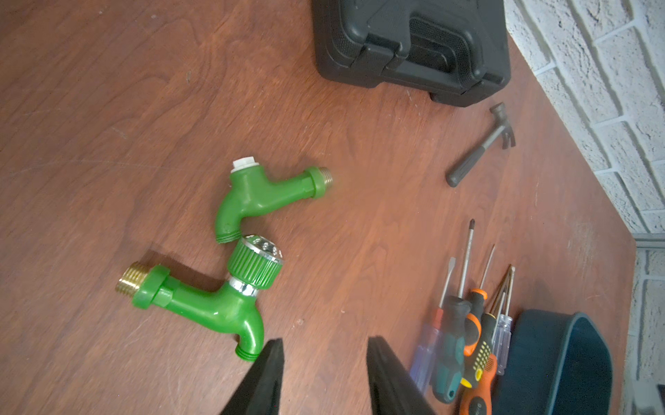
### How far is the green tap near column 257, row 196 from the end effector fingertips?
12.1 cm

### How far is the hammer near column 462, row 167 from the end effector fingertips?
30.2 cm

### How far is the black tool case near column 430, row 45 from the end effector fingertips?
28.5 cm

